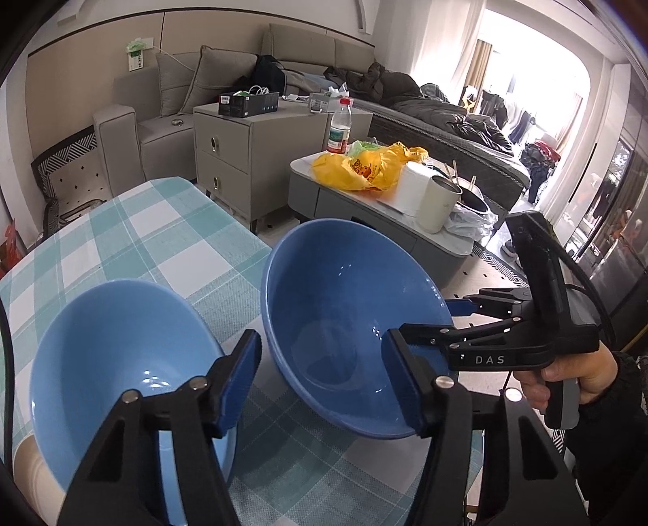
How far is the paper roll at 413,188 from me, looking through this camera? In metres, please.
0.568 metres.
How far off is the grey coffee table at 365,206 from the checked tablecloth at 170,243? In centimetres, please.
47.8 centimetres.
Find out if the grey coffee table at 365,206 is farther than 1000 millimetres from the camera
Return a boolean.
False
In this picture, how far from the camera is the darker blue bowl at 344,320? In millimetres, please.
236 millimetres.
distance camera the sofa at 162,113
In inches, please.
43.5 inches.
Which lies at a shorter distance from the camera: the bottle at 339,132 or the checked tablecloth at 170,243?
The checked tablecloth.
